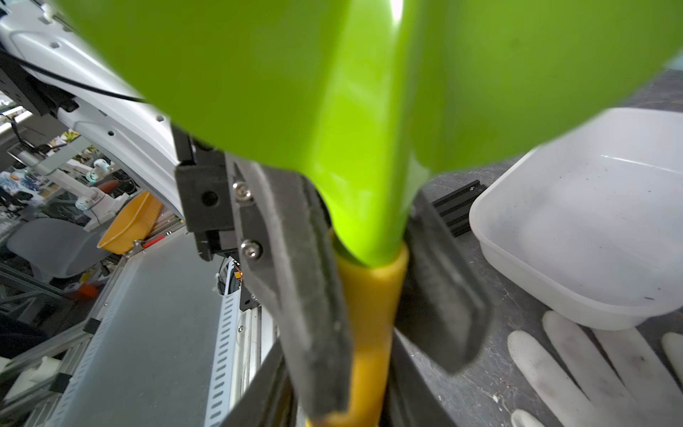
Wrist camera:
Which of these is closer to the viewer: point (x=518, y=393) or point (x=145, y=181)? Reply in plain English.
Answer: Should be point (x=518, y=393).
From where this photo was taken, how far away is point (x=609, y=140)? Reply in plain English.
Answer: The depth is 314mm.
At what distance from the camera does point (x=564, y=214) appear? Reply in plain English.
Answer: 301mm from the camera.
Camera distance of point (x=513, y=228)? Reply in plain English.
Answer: 317mm.
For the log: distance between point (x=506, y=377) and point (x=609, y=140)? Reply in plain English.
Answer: Close to 316mm.
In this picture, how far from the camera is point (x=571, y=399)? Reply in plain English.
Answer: The depth is 202mm.
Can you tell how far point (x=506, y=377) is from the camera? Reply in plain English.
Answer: Point (x=506, y=377) sits about 231mm away.
